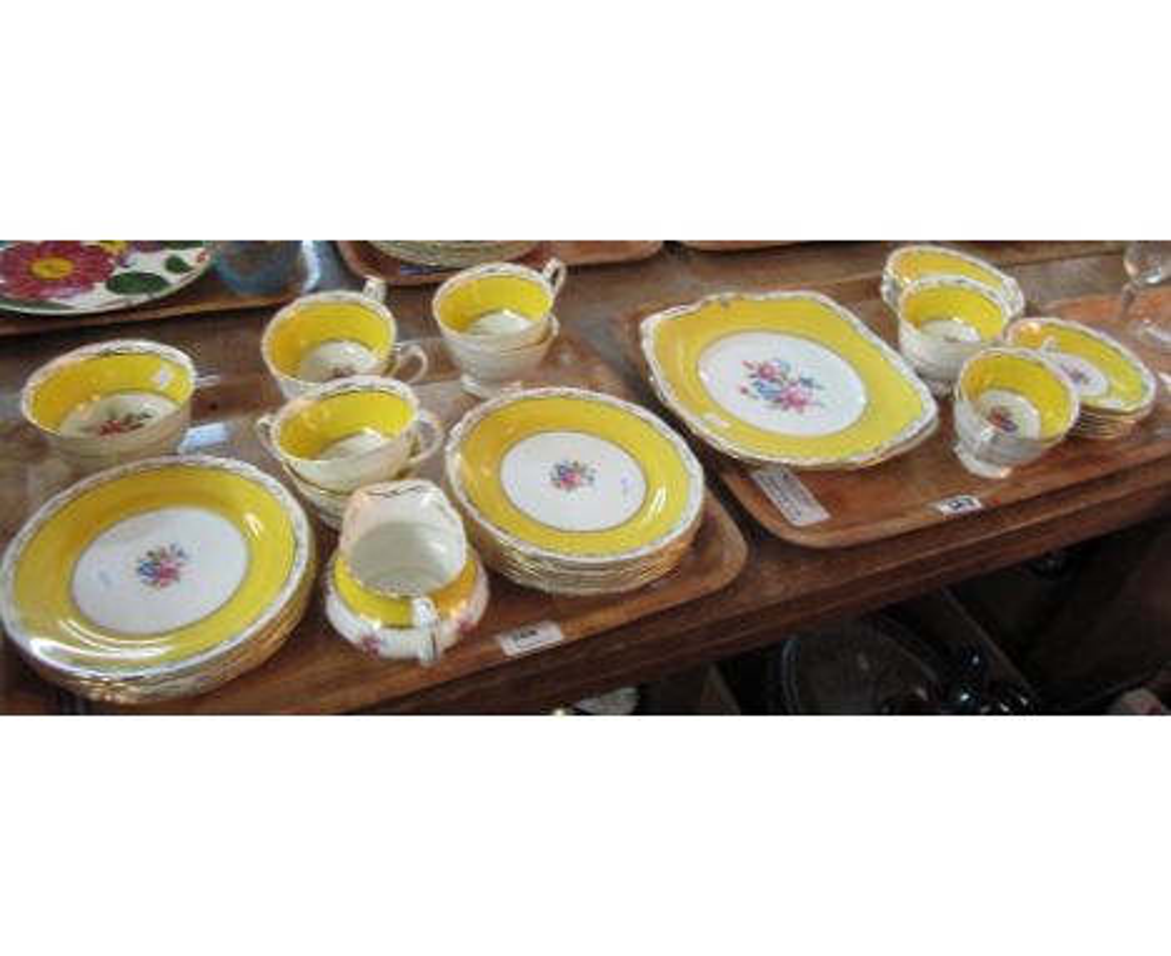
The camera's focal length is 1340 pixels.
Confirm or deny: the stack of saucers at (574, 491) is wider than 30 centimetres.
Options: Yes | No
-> No
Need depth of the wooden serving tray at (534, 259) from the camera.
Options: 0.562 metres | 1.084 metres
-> 1.084 metres
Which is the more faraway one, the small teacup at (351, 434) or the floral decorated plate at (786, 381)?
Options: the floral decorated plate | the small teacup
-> the floral decorated plate
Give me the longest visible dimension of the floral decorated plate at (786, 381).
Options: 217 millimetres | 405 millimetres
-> 217 millimetres
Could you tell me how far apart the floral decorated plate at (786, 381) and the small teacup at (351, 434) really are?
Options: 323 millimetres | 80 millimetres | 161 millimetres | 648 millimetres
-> 323 millimetres
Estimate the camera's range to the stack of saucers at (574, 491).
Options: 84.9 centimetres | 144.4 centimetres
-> 84.9 centimetres
